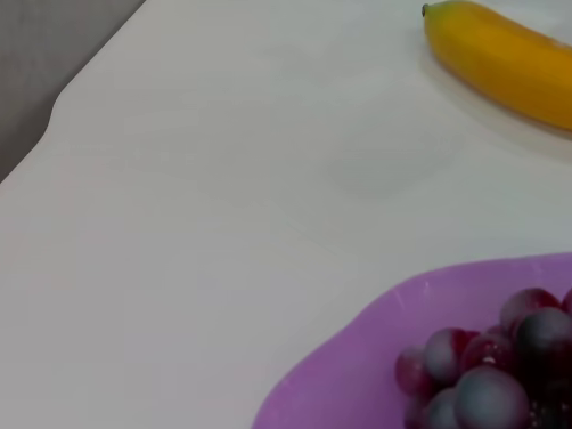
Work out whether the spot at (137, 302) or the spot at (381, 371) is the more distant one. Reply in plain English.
That would be the spot at (137, 302).
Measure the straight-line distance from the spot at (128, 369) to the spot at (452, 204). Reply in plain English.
Looks like 17.6 cm.
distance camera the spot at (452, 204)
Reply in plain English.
Estimated at 34.1 cm.
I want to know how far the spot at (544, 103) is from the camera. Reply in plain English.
34.6 cm.
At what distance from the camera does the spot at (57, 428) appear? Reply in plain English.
I'd estimate 32.6 cm.
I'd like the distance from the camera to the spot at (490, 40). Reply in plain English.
Approximately 36.8 cm.
